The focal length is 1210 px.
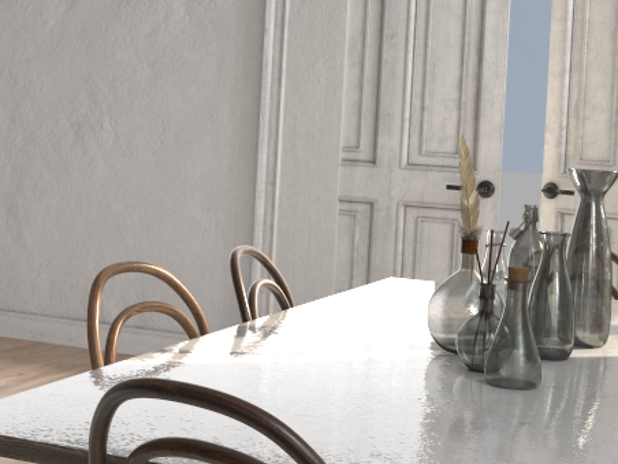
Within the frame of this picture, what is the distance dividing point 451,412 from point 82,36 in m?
4.84

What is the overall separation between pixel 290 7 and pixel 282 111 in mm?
518

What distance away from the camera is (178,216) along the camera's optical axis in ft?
20.5

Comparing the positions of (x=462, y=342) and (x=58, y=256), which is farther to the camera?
(x=58, y=256)

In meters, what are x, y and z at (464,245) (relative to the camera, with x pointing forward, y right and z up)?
(2.50, 0.32, -0.03)

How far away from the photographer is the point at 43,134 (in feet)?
21.4

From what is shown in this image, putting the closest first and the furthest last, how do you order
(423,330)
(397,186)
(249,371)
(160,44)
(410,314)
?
(249,371)
(423,330)
(410,314)
(397,186)
(160,44)

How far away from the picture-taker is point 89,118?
640cm

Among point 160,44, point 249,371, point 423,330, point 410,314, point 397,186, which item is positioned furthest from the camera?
point 160,44

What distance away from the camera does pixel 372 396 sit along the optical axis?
2.05 m

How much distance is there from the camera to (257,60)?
604cm

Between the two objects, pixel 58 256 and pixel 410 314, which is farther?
pixel 58 256

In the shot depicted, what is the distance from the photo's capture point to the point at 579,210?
8.76ft

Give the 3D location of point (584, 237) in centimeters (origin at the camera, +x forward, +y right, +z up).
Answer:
(265, 59, -1)

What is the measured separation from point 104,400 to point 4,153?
535 cm

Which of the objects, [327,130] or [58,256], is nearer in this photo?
[327,130]

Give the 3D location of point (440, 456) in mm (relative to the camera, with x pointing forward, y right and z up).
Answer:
(1699, 180, -306)

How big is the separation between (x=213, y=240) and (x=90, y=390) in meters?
4.22

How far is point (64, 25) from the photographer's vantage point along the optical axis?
21.1 feet

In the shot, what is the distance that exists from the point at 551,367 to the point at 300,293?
144 inches

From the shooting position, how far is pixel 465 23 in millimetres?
5681

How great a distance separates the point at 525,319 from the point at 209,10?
422 centimetres

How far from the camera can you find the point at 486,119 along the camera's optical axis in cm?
567
